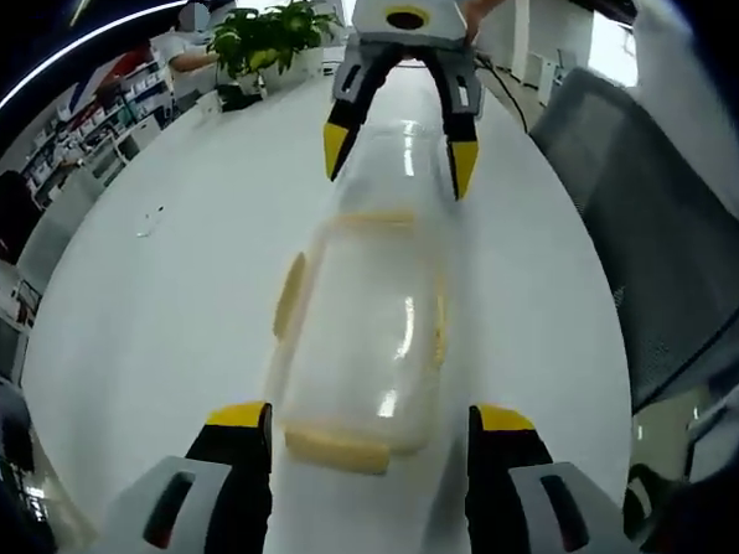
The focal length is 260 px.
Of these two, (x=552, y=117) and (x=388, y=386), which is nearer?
(x=388, y=386)

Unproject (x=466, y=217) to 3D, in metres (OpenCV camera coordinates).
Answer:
(0.092, -0.057, 0.232)

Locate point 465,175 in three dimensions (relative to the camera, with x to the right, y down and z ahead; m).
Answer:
(0.074, -0.079, 0.182)

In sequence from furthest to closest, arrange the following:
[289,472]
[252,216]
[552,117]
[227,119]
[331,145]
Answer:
[227,119], [552,117], [252,216], [331,145], [289,472]

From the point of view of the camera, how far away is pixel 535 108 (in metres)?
2.252

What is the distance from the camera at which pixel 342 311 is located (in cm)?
18.9

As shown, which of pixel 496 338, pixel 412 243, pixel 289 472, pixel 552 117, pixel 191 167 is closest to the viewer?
pixel 289 472

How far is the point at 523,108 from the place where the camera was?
2218mm

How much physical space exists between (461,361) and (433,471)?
0.076 meters

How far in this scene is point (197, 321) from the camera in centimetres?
19.6

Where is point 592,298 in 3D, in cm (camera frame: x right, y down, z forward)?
(20.0, 1.7, 17.2)

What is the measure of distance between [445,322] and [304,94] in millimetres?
627

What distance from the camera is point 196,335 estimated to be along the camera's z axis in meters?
0.189

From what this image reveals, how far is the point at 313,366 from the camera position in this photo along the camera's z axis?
0.168 metres

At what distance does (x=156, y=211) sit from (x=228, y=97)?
0.567 m

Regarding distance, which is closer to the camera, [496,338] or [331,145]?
[496,338]

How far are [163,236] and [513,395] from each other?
0.425 meters

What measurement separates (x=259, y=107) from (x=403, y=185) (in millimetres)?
522

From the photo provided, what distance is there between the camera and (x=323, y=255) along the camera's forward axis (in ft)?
0.721

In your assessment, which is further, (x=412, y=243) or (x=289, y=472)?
(x=412, y=243)

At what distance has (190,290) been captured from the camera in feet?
0.708

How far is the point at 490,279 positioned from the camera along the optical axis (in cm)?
19.3

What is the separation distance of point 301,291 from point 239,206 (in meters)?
0.158
